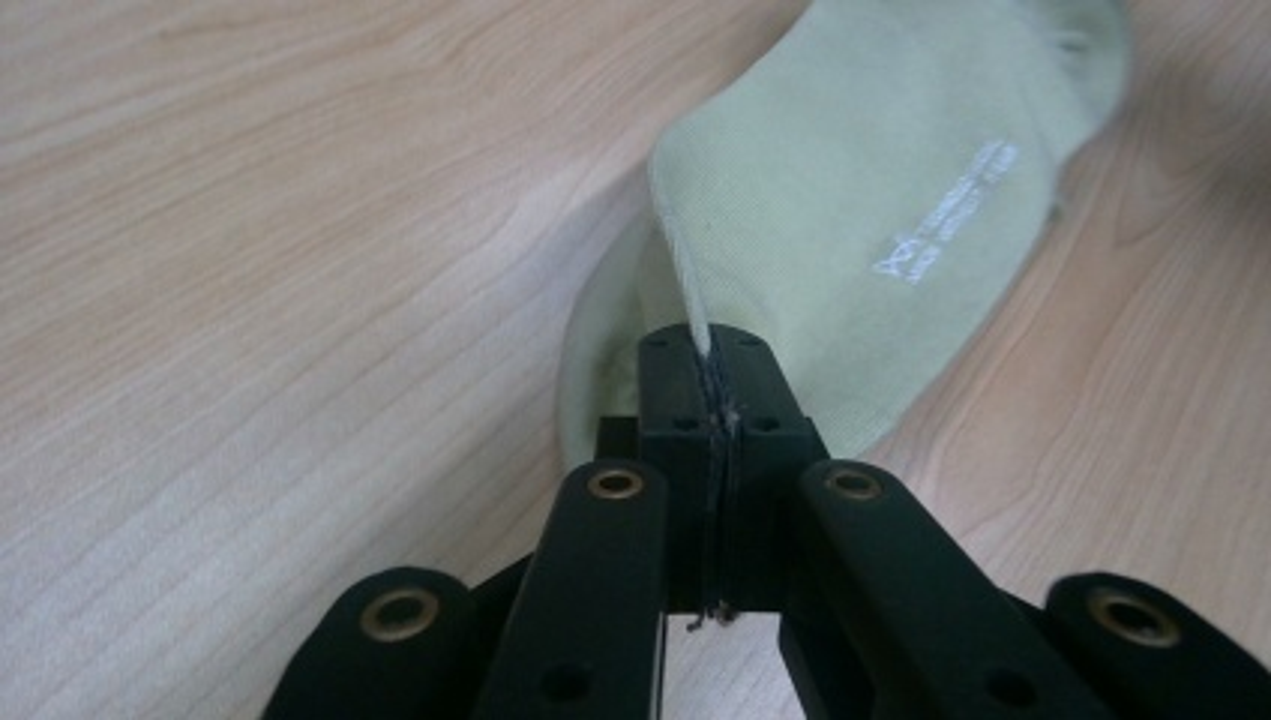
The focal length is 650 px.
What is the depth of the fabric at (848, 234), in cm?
16.1
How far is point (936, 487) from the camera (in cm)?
15.6
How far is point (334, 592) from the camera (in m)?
0.122
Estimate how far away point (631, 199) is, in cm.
17.4
